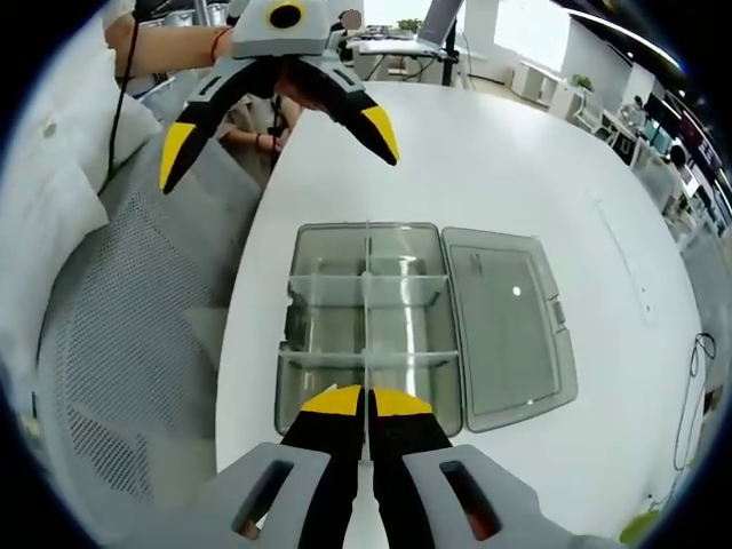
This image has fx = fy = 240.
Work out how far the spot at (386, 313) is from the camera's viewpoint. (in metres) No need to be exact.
Approximately 0.20 m.
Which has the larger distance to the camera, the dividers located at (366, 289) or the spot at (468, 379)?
Looks like the dividers located at (366, 289).
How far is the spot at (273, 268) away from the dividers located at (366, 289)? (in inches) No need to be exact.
Around 4 in, point to point.
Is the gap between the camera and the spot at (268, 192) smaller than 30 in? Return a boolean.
true
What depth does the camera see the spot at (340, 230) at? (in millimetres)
Looks like 192 mm.
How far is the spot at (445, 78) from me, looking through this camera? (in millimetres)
Roughly 636 mm.
